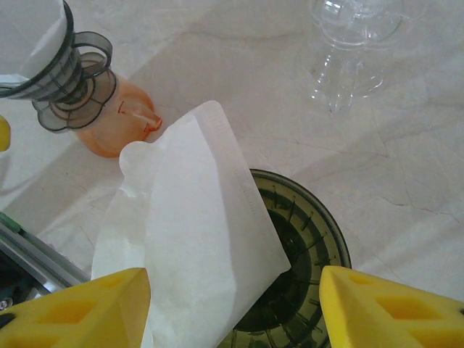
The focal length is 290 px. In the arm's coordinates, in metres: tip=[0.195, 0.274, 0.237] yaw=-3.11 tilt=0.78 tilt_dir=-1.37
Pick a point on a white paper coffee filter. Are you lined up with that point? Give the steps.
White paper coffee filter: at (196, 239)
Going straight down, the gripper lands at: (268, 270)
Gap right in the image ≈ -0.021 m
Gap up in the image ≈ 0.017 m
Image right, in the arm's axes = (cos(yaw), sin(yaw)) = (cos(-3.11), sin(-3.11)) = (-1.000, -0.032)
Image up, in the arm's axes = (-sin(yaw), cos(yaw)) = (0.032, -1.000)
Move = gap right * image right + gap up * image up = -0.021 * (-1.000, -0.032) + 0.017 * (0.032, -1.000) = (0.022, -0.016) m
Goal = tip + move = (0.195, 0.274) + (0.022, -0.016) = (0.217, 0.258) m
Length of the move = sqrt(0.022^2 + (-0.016)^2) = 0.027 m
Lined up (within 0.02 m)? 0.027 >= 0.02, so no
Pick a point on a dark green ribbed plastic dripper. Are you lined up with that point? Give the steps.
Dark green ribbed plastic dripper: at (312, 239)
Going straight down, the gripper lands at: (268, 270)
Gap right in the image ≈ 0.033 m
Gap up in the image ≈ 0.018 m
Image right, in the arm's axes = (cos(yaw), sin(yaw)) = (cos(-3.11), sin(-3.11)) = (-1.000, -0.032)
Image up, in the arm's axes = (-sin(yaw), cos(yaw)) = (0.032, -1.000)
Move = gap right * image right + gap up * image up = 0.033 * (-1.000, -0.032) + 0.018 * (0.032, -1.000) = (-0.032, -0.019) m
Goal = tip + move = (0.195, 0.274) + (-0.032, -0.019) = (0.163, 0.255) m
Length of the move = sqrt((-0.032)^2 + (-0.019)^2) = 0.037 m
Lined up (within 0.02 m)? 0.037 >= 0.02, so no
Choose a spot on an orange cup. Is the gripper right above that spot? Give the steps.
Orange cup: at (120, 127)
Going straight down, the gripper lands at: (268, 270)
Gap right in the image ≈ -0.154 m
Gap up in the image ≈ 0.155 m
Image right, in the arm's axes = (cos(yaw), sin(yaw)) = (cos(-3.11), sin(-3.11)) = (-1.000, -0.032)
Image up, in the arm's axes = (-sin(yaw), cos(yaw)) = (0.032, -1.000)
Move = gap right * image right + gap up * image up = -0.154 * (-1.000, -0.032) + 0.155 * (0.032, -1.000) = (0.159, -0.150) m
Goal = tip + move = (0.195, 0.274) + (0.159, -0.150) = (0.354, 0.124) m
Length of the move = sqrt(0.159^2 + (-0.150)^2) = 0.219 m
Lined up (within 0.02 m)? 0.219 >= 0.02, so no
